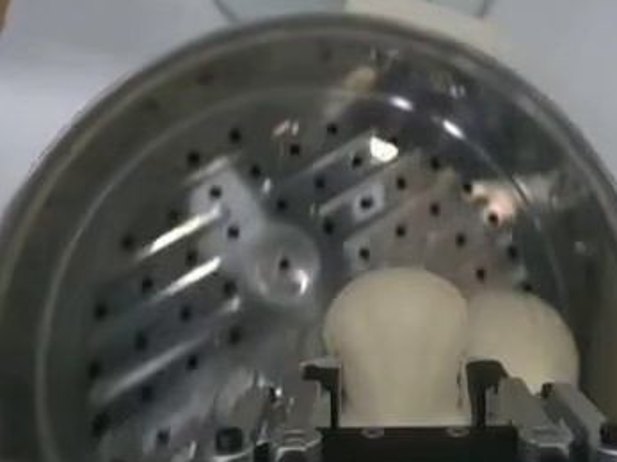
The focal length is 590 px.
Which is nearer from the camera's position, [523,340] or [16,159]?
[523,340]

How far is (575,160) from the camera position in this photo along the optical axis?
277mm

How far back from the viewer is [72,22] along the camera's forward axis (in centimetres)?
47.9

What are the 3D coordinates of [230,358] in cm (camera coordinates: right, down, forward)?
(-3.9, 6.5, 30.6)

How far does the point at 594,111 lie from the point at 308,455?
1.579 feet

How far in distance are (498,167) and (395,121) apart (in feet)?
0.216

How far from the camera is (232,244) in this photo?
31.7cm

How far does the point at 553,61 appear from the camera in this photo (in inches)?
20.35

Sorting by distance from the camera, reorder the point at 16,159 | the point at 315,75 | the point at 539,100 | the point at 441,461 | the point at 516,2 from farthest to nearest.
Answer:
the point at 516,2
the point at 16,159
the point at 315,75
the point at 539,100
the point at 441,461

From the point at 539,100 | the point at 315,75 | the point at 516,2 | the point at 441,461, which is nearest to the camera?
the point at 441,461

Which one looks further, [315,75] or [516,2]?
[516,2]

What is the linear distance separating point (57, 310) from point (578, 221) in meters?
0.268

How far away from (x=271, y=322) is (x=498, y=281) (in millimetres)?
132

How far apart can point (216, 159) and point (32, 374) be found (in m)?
0.136

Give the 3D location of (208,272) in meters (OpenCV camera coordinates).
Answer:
(-0.051, 0.022, 0.313)

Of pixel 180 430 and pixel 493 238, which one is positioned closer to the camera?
pixel 180 430

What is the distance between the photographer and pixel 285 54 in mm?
281

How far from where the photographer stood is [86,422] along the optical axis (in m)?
0.290

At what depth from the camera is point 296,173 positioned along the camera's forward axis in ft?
1.079

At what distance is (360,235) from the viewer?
328 millimetres

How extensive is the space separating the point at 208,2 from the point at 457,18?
268 millimetres

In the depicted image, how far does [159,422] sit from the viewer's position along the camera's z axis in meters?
0.295

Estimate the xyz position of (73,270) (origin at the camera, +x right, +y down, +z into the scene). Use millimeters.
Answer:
(-115, 20, 303)
